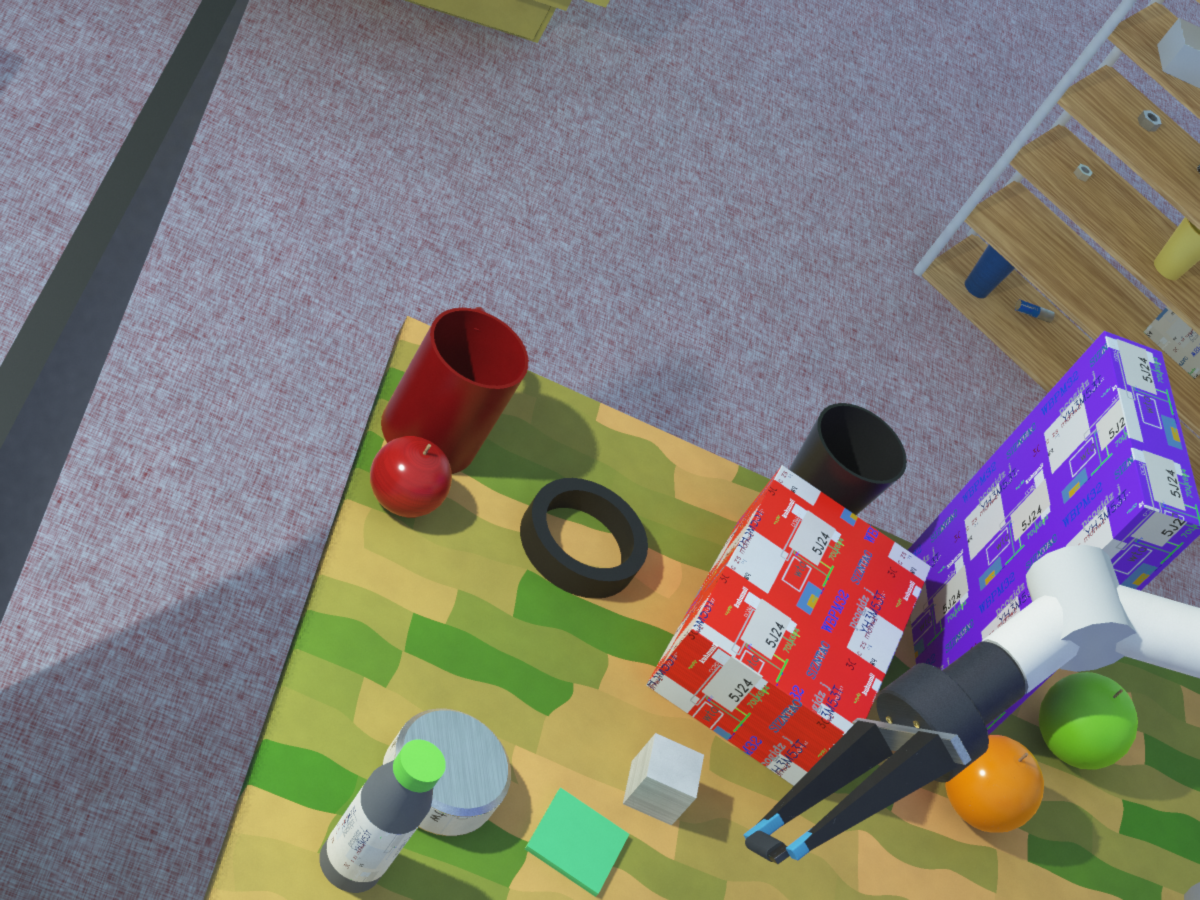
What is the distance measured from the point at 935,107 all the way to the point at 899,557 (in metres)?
2.459

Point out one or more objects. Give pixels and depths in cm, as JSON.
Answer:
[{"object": "box", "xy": [1061, 495], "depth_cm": 156.3}, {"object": "bottle", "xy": [382, 818], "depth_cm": 126.8}]

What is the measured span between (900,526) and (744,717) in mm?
1627

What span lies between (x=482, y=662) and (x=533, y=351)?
60.62 inches

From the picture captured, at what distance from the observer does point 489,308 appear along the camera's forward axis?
302.8 cm

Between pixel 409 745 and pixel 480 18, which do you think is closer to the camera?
pixel 409 745

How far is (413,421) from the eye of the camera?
1.568m

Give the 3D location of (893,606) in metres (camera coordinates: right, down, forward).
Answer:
(0.233, 0.124, 1.612)

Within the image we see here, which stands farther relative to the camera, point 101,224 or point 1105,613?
point 1105,613

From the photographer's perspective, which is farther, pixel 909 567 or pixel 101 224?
pixel 909 567

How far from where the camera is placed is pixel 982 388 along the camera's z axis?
3438 mm

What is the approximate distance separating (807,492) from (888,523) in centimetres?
148.4

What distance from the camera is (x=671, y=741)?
4.844ft

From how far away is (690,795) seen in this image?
1452mm

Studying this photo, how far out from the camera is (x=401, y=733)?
4.552 feet

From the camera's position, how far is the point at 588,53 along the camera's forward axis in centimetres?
356.1

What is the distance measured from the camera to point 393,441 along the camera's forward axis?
153.6cm

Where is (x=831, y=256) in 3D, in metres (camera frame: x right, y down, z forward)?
(0.398, -0.333, 3.491)
